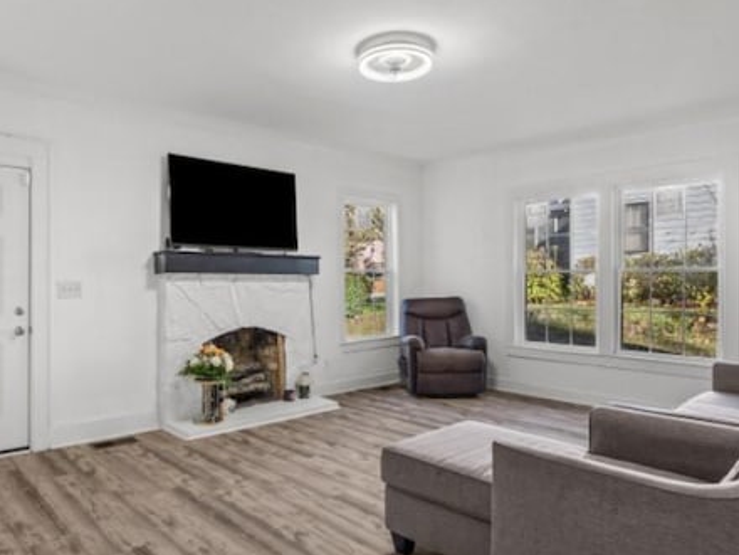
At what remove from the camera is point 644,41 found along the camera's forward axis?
352 centimetres

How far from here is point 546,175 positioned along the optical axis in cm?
596

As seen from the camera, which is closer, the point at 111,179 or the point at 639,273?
the point at 111,179

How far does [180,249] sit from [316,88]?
5.66 feet

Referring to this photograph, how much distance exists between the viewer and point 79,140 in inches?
159

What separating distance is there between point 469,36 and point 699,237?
10.1 feet

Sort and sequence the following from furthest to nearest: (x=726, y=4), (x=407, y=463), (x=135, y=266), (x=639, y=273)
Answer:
(x=639, y=273) > (x=135, y=266) > (x=726, y=4) > (x=407, y=463)

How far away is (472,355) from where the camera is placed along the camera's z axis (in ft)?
18.9

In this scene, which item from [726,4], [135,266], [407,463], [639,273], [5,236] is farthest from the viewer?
[639,273]

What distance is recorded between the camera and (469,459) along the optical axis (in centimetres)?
220

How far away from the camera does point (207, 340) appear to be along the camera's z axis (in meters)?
4.69

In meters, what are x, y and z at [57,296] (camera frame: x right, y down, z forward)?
(-2.32, 0.14, 3.91)

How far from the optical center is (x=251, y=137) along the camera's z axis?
5138 millimetres

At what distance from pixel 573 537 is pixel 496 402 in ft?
13.2

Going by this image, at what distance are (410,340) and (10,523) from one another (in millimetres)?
4055

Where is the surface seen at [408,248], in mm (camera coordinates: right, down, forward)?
(463, -351, 6788)

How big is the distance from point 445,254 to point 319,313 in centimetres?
186

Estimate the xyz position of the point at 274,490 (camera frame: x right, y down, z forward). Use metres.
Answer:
(-0.55, 1.23, 3.11)

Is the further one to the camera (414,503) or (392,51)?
(392,51)

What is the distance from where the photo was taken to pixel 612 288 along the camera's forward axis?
553 cm

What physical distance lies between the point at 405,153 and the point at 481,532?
492cm

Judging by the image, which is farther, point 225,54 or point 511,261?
point 511,261

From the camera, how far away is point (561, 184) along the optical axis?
5.86 m
